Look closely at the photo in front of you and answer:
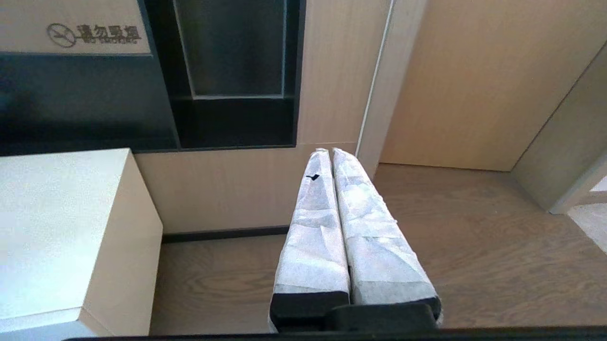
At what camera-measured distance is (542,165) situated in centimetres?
121.5

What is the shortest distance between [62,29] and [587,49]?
1430 millimetres

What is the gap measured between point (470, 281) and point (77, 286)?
1.024 m

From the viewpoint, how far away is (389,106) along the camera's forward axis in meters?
0.729

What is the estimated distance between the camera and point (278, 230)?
1.034m

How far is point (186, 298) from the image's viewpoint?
87.4 centimetres

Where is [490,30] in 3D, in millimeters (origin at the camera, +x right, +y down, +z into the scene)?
(589, -453, 958)

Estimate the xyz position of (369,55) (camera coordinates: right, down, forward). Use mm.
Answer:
(138, -249, 643)

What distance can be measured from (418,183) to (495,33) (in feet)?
1.957

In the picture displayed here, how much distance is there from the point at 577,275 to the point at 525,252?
0.513 ft

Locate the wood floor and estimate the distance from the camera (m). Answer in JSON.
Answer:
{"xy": [498, 237], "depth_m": 1.108}

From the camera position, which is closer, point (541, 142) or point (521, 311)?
point (521, 311)

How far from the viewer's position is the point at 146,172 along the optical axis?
2.494 feet

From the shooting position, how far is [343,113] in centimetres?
74.0

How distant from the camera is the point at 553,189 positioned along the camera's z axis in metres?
1.177

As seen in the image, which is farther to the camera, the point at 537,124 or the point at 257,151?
the point at 537,124

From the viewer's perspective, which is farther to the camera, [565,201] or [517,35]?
[565,201]

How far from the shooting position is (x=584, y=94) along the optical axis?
3.449ft
